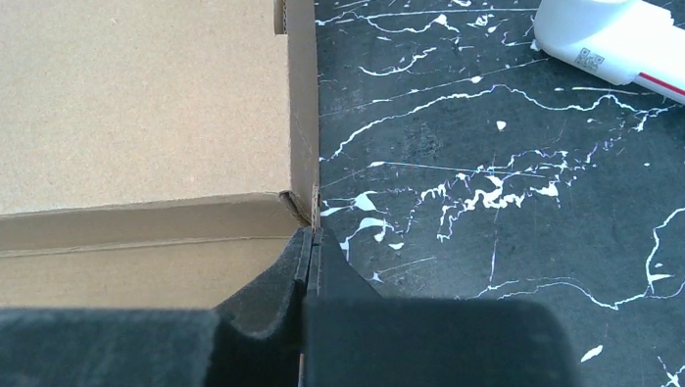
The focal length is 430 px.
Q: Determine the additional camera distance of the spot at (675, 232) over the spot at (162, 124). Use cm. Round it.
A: 3 centimeters.
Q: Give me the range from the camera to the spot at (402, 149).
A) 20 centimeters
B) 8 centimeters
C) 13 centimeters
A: A
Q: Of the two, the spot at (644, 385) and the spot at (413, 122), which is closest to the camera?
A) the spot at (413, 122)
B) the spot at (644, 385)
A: B
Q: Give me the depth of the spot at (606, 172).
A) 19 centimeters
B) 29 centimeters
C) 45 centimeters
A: A
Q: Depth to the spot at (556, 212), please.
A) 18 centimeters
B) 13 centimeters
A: A
